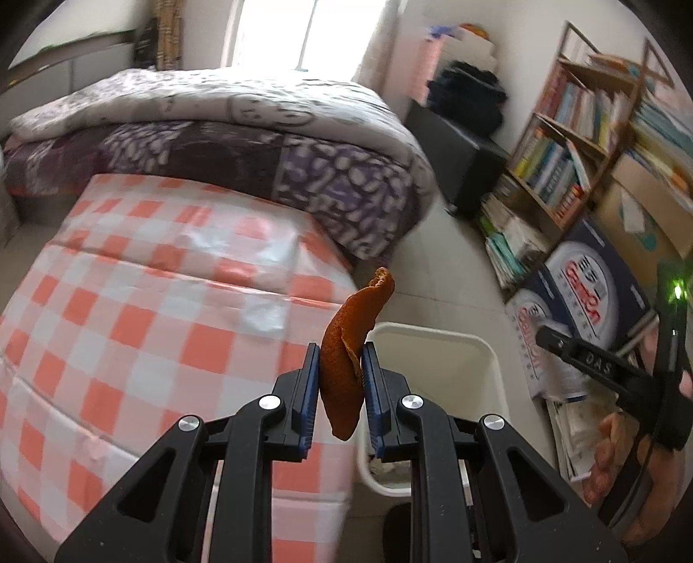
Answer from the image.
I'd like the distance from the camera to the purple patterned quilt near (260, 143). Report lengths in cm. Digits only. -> 48.0
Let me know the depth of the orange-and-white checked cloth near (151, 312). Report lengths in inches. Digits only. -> 11.3
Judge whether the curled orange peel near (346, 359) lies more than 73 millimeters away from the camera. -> yes
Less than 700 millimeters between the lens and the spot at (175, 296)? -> yes
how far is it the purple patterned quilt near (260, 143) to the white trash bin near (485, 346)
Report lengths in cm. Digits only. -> 57.4
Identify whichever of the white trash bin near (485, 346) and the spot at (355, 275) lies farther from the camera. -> spot at (355, 275)
